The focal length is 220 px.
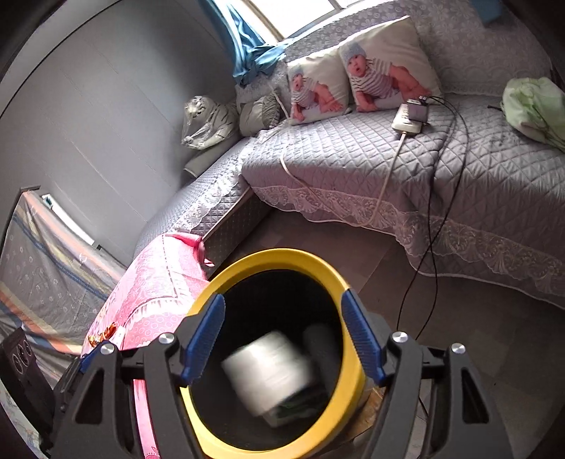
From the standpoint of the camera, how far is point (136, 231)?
175.6cm

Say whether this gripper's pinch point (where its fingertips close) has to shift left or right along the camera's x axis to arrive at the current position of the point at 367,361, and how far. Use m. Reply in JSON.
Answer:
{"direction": "right", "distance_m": 0.032}

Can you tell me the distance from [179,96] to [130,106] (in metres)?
0.509

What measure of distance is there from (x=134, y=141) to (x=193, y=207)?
1210 millimetres

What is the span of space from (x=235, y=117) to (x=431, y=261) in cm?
192.3

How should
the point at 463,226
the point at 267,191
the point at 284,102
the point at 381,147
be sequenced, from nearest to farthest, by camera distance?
the point at 463,226 → the point at 381,147 → the point at 267,191 → the point at 284,102

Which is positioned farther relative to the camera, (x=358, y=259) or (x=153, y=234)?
(x=153, y=234)

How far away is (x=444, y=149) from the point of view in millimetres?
360

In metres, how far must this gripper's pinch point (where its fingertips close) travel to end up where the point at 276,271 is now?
0.159

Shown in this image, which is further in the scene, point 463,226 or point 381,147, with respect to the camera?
point 381,147

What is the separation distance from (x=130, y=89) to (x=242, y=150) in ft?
4.732

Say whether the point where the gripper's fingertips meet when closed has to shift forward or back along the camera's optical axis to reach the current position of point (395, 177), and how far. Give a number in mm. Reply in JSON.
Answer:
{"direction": "forward", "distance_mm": 290}

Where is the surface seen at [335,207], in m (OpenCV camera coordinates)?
(0.172, -0.108, 0.692)

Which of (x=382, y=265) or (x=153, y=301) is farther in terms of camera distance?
(x=382, y=265)

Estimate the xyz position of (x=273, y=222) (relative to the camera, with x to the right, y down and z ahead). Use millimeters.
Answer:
(-60, -109, 1350)

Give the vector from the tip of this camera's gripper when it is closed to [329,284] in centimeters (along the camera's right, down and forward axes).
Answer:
(4.5, 0.6, 7.8)

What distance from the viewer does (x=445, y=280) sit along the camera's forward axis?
517 millimetres

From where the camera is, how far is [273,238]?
4.107ft

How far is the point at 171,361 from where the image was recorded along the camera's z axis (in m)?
0.064

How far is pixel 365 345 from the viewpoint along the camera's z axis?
0.077 m

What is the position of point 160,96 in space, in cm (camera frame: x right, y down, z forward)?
(-116.9, -137.6, 148.4)

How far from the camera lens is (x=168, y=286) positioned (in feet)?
1.511

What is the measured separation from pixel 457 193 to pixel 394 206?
160mm

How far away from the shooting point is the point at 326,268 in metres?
0.217

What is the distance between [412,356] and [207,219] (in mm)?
1175

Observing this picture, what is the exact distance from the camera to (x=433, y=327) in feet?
1.510

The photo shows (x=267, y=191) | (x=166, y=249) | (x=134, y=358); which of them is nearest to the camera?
(x=134, y=358)
